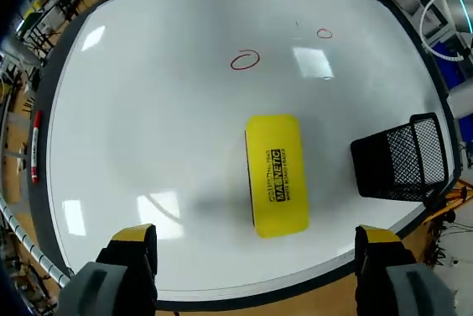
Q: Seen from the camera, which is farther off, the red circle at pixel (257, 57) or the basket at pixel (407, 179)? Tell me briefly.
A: The red circle is the more distant one.
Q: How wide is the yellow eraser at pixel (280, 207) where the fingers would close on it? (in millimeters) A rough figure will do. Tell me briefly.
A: 50 mm wide.
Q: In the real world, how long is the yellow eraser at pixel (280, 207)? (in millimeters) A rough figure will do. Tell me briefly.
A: Best guess, 109 mm.
